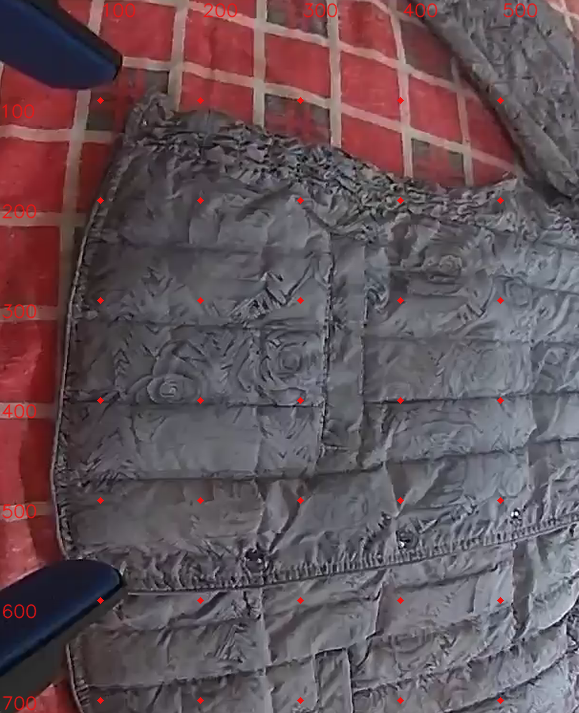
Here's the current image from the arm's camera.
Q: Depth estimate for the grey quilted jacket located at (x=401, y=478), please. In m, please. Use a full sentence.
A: The depth of the grey quilted jacket located at (x=401, y=478) is 0.320 m.
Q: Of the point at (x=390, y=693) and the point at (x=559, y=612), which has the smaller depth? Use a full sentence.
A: Looking at the point at (x=390, y=693) and the point at (x=559, y=612), what sits nearer the lens is the point at (x=390, y=693).
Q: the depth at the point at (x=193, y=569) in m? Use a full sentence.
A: The camera sees the point at (x=193, y=569) at a depth of 0.272 m.
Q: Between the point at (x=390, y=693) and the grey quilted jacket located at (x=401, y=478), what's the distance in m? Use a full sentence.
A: Measured point to point, the point at (x=390, y=693) and the grey quilted jacket located at (x=401, y=478) are 0.141 m apart.
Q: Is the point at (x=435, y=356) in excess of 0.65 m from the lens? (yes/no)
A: no
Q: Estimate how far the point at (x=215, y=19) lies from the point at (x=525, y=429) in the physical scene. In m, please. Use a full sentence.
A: The distance of the point at (x=525, y=429) from the point at (x=215, y=19) is about 0.324 m.
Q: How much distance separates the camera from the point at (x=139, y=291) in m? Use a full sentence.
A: The camera depth at the point at (x=139, y=291) is 0.265 m.
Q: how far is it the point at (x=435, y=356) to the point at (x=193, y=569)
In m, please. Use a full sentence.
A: distance from the point at (x=435, y=356) to the point at (x=193, y=569) is roughly 0.177 m
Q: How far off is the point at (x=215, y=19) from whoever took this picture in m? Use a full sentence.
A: In this image, the depth of the point at (x=215, y=19) is roughly 0.306 m.
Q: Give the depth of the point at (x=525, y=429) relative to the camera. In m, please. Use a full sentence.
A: The point at (x=525, y=429) appears at a camera distance of 0.362 m.
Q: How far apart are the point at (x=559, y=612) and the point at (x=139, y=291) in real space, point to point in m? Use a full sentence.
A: The distance from the point at (x=559, y=612) to the point at (x=139, y=291) is 0.367 m.
